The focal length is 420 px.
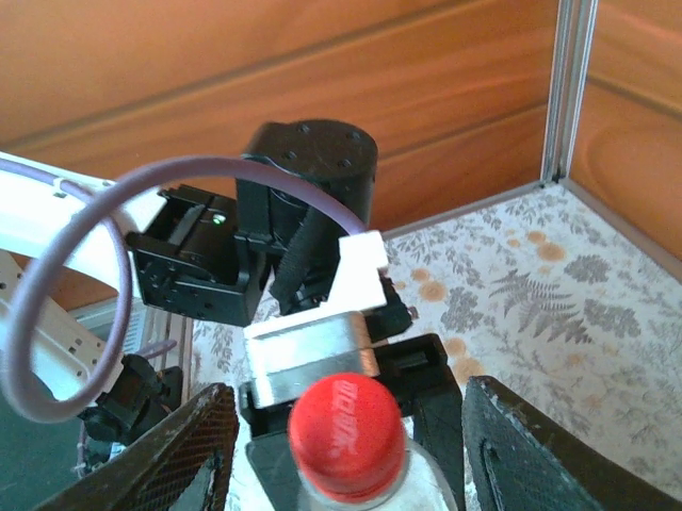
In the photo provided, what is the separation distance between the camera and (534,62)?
2.239ft

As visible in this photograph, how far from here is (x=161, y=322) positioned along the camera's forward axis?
2.388 ft

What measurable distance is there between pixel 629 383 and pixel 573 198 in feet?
1.178

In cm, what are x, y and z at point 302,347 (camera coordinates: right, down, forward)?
(-1.3, 2.9, 13.7)

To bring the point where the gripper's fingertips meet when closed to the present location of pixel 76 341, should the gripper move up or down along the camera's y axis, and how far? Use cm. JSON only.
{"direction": "down", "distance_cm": 5.1}

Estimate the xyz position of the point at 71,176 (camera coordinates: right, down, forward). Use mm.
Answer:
(-174, -53, 264)

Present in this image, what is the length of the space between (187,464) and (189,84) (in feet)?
2.038

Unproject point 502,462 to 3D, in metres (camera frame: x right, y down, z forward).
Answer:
(0.030, 0.038, 0.077)

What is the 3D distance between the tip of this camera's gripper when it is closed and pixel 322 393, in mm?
12

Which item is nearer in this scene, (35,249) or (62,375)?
(35,249)

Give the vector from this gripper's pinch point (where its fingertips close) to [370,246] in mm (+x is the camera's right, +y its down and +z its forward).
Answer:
(8, -37, 61)

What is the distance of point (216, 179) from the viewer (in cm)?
68.2

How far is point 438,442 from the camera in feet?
0.590

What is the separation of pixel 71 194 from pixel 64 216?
15mm

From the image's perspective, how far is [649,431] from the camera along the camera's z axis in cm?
44.0

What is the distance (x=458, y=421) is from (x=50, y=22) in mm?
645

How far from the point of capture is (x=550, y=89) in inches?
28.30

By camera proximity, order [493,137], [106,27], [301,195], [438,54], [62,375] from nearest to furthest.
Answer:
[301,195]
[62,375]
[106,27]
[438,54]
[493,137]

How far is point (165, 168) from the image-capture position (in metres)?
0.128

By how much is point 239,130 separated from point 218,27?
0.472 feet

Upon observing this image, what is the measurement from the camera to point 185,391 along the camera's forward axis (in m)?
0.615

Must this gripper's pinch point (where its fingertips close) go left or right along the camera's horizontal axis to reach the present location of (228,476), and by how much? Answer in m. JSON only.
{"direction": "left", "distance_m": 0.026}

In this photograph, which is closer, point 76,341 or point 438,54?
point 76,341

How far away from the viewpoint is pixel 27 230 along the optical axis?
25.4cm

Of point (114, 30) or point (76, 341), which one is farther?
point (114, 30)

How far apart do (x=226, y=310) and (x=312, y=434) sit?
17.0cm

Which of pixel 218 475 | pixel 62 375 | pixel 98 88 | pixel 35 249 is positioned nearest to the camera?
pixel 218 475
